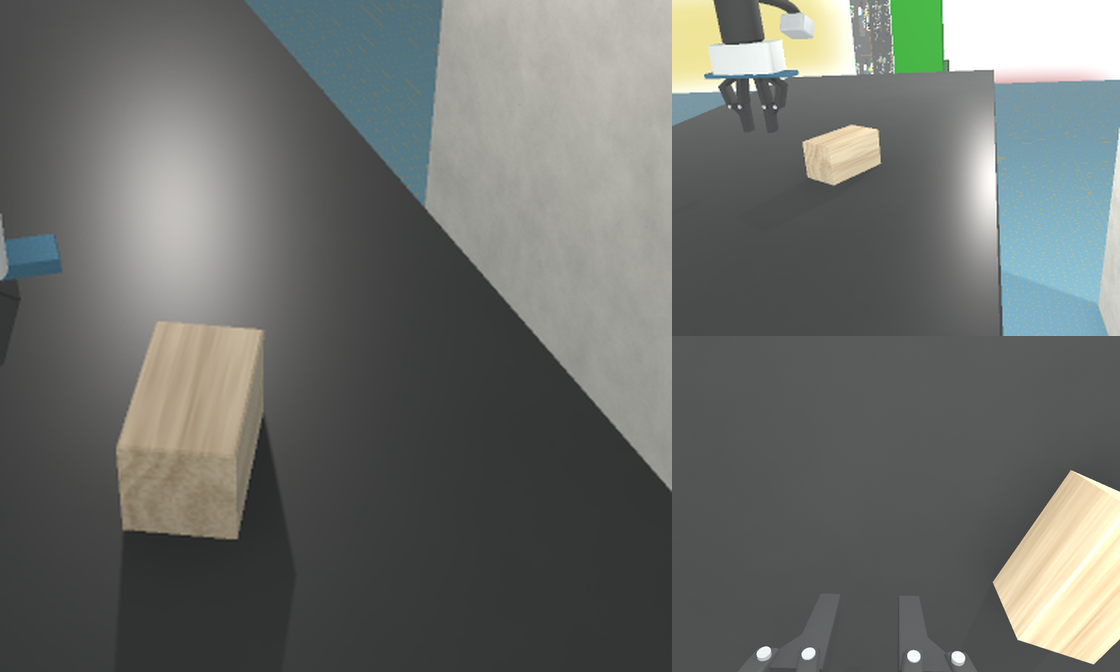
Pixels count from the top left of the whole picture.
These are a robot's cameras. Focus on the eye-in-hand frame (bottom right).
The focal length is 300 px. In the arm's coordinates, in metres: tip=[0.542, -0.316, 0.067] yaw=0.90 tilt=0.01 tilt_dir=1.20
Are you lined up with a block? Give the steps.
Block: at (1068, 573)
Going straight down, the gripper lands at: (876, 545)
Offset right in the image ≈ 0.089 m
Offset up in the image ≈ 0.015 m (measured in the arm's xy plane; from this camera angle, the point appears below the landing spot)
Image right, in the arm's axes = (cos(yaw), sin(yaw)) = (cos(0.90), sin(0.90)) = (0.622, 0.783)
Image up, in the arm's axes = (-sin(yaw), cos(yaw)) = (-0.783, 0.622)
Move = offset right · image right + offset up · image up = 0.089 · (0.622, 0.783) + 0.015 · (-0.783, 0.622) = (0.044, 0.079) m
Goal = tip + move = (0.542, -0.316) + (0.044, 0.079) = (0.586, -0.237) m
Length of the move = √(0.044² + 0.079²) = 0.090 m
Lined up (within 0.02 m)? 0.090 ≥ 0.02, so no
